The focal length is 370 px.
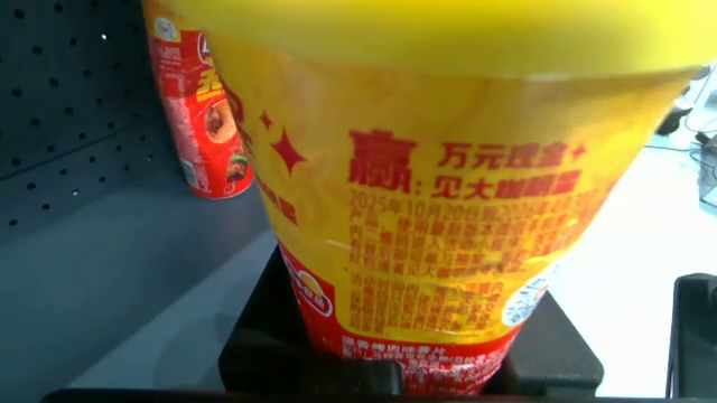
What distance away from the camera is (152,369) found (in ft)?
0.787

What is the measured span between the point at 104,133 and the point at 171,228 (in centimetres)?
10.0

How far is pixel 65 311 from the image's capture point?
25.9 cm

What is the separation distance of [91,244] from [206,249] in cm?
9.2

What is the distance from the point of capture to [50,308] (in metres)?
0.259

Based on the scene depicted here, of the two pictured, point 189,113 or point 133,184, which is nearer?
point 189,113

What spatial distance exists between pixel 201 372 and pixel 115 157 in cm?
21.5

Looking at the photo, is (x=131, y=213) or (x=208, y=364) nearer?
(x=208, y=364)

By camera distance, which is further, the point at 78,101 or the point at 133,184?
the point at 133,184

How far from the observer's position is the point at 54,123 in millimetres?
285

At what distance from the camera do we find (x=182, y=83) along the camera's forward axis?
273mm

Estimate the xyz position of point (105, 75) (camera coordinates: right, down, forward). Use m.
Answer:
(-0.206, -0.106, 0.301)

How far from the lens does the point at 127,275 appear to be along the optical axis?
287 mm

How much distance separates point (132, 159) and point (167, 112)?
0.091 m

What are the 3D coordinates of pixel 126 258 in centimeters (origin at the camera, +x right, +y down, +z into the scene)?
(-18.8, 4.4, 29.9)

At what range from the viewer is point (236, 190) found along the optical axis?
1.178 feet

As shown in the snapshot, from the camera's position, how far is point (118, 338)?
25.1cm

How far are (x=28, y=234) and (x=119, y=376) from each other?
0.161m

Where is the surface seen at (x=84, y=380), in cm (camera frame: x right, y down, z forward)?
(-17.0, 11.1, 22.9)

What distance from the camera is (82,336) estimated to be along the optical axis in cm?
24.8

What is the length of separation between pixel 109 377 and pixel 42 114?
0.657 ft
